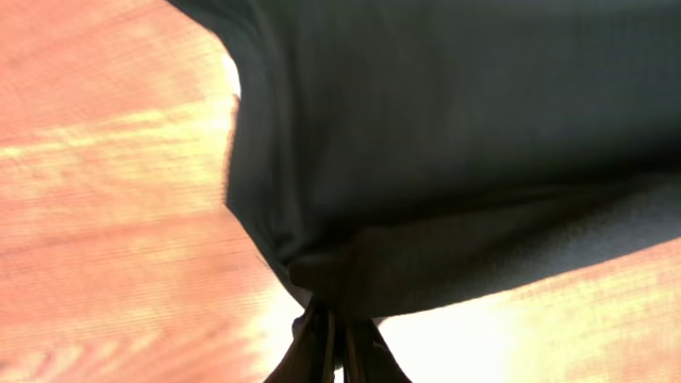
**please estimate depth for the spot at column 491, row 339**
28.4 cm.

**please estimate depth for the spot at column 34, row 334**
26.7 cm.

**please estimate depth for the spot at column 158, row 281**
25.9 cm.

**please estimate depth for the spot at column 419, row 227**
25.7 cm.

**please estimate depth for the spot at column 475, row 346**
28.5 cm.

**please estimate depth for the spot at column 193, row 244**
25.2 cm.

